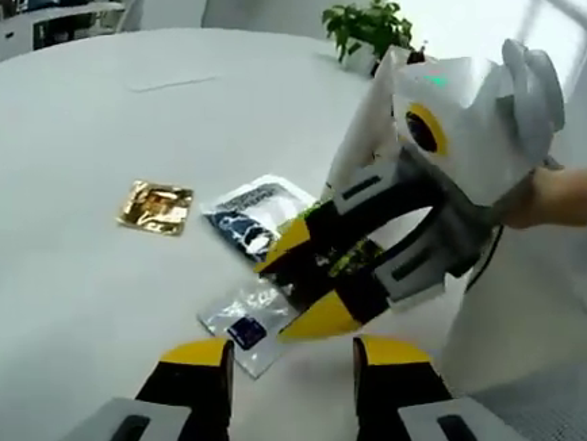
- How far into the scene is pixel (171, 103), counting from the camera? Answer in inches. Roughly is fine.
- Approx. 16 in.
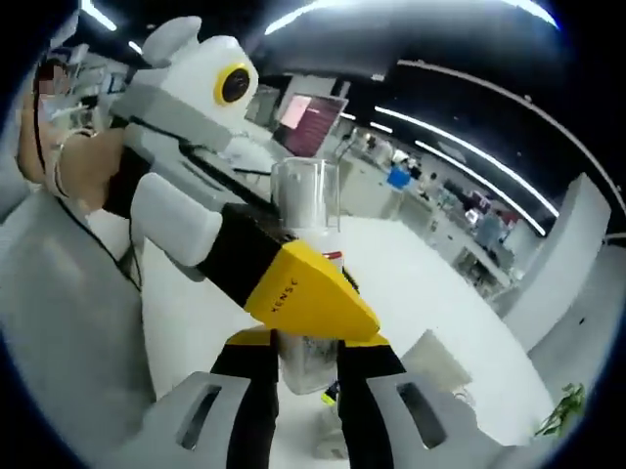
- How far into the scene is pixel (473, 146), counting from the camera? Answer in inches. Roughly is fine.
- Approx. 126 in.
